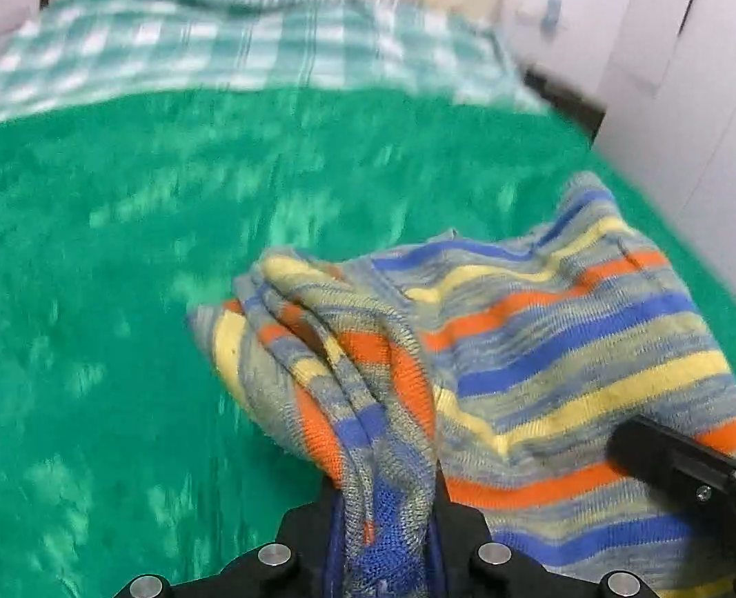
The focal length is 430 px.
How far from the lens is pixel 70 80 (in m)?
0.834

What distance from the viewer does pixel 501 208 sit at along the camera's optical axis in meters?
0.500

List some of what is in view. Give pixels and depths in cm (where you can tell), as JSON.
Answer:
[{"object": "green checked sheet", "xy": [247, 44], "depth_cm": 96.1}, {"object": "small knitted garment", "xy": [559, 347]}, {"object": "green bedspread", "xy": [40, 319], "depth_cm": 28.8}]

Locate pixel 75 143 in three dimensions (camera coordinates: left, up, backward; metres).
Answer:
(0.482, 0.281, -0.553)

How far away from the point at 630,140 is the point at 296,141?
1526 mm

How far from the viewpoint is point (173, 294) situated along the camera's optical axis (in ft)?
1.073

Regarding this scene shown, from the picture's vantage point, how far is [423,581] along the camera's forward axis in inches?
3.11

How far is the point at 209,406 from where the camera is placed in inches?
10.18

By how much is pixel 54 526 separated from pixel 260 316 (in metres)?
0.201

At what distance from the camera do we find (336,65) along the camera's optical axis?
958 mm

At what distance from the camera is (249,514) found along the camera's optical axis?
0.211 m

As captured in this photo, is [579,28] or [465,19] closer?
[465,19]

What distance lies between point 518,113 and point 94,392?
3.132 ft

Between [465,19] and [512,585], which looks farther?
[465,19]

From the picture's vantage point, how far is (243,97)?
72.9cm

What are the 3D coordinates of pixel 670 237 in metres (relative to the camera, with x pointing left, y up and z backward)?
(-0.473, 0.116, -0.546)

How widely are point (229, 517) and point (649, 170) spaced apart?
1763 millimetres

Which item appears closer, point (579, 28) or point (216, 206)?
point (216, 206)
